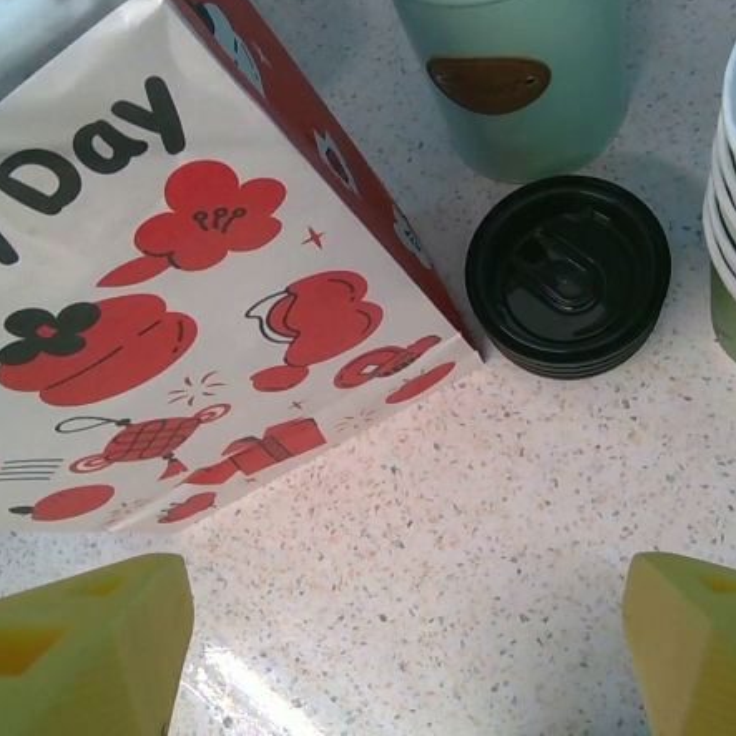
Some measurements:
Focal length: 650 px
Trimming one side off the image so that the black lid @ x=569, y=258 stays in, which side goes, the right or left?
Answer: left
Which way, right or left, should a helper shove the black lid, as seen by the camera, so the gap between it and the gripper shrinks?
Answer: left
